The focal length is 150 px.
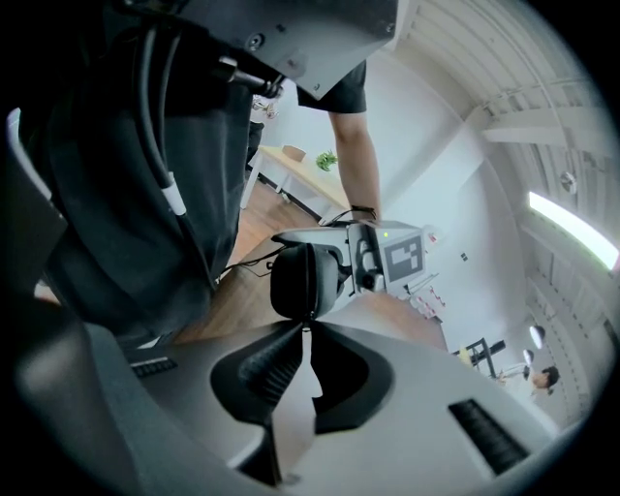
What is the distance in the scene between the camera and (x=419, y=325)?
2198 mm

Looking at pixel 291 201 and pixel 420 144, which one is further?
pixel 291 201

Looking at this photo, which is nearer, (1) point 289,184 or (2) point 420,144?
(2) point 420,144

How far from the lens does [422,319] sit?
2.398 meters

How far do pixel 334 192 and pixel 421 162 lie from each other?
1.461 m

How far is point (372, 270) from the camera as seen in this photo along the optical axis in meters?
0.185

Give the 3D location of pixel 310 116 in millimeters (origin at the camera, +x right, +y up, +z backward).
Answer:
(27, 1855, -1711)

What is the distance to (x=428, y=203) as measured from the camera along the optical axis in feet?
5.286

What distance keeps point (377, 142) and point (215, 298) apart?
2.335 metres

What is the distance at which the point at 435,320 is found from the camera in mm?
2727

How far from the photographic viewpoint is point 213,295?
277 millimetres

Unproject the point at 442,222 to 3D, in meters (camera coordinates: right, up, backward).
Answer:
(2.103, 0.366, -1.825)

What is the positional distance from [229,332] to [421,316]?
359.5 centimetres

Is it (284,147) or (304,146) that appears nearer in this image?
(284,147)

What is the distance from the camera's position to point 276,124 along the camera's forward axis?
187.2 cm

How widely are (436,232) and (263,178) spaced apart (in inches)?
114.44

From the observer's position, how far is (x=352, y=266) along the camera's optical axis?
0.628ft
